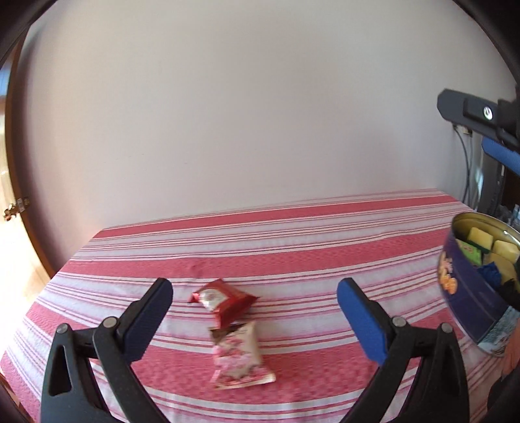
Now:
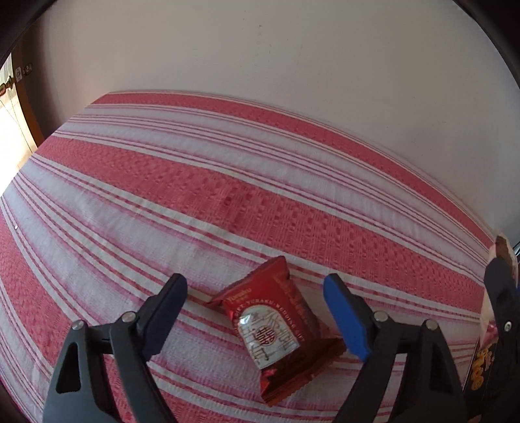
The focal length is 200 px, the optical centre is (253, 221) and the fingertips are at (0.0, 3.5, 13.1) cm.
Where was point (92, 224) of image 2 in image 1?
[126, 295]
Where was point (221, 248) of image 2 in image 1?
[194, 285]
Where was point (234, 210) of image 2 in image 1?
[197, 270]
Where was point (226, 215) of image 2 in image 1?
[194, 273]
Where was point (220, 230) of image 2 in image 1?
[193, 278]
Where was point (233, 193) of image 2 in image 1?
[196, 263]
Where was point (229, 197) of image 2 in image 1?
[194, 265]
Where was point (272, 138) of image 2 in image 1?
[221, 231]
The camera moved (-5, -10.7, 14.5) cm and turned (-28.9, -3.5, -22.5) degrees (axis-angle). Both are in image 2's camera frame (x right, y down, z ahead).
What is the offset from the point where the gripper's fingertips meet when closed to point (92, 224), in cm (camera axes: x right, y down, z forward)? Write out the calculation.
Match in image 1: (126, 295)
Lens distortion: too large to triangulate
Estimated depth ≈ 13.7 cm
Right of the camera ≈ -14.6 cm
Down from the camera ≈ 0.3 cm
From the fingertips = (right, down, depth) − fingertips = (-14.6, 0.3, 13.7) − (0.0, 3.5, 13.1) = (-14.6, -3.2, 0.6) cm
If I closed now, would that point be between the fingertips? no
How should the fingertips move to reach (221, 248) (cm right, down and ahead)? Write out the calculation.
Match in image 1: (194, 285)
Lens distortion: small
Without the rotation = (194, 285) rotated by (28.9, 3.5, 22.5) degrees = (207, 159)
Parallax in y = 159 − 248 = -89 px
Pixels from centre = 159 − 221 = -62 px
Depth = (focal length × move down − pixels from centre × move ahead) / parallax = (200 × (-10.7) − (-62) × 14.5) / (-89) = (-2140 − (-899)) / (-89) = -1241 / (-89) = 13.9 cm
Right of the camera = (x − centre x) × depth / focal length = (221 − 253) × 13.9 / 200 = -2.2 cm
Down from the camera = (y − centre y) × depth / focal length = (248 − 221) × 13.9 / 200 = 1.9 cm
From the fingertips = (right, down, depth) − fingertips = (-2.2, 1.9, 13.9) − (0.0, 3.5, 13.1) = (-2.2, -1.6, 0.8) cm
If I closed now, would that point be between the fingertips? maybe
